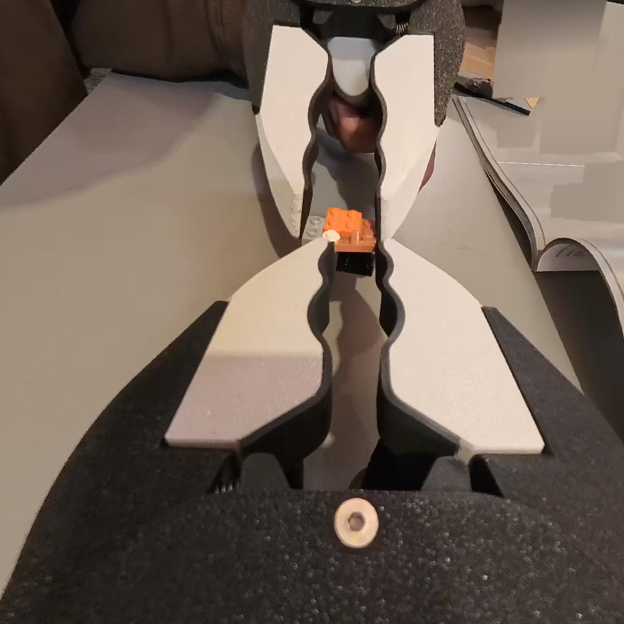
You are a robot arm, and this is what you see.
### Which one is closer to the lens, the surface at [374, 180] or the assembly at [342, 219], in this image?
The assembly at [342, 219].

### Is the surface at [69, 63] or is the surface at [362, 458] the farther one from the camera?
The surface at [69, 63].

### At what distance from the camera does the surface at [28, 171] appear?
9.3 inches.

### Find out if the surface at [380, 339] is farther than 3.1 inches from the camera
Yep.

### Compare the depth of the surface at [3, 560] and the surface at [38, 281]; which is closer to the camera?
The surface at [3, 560].

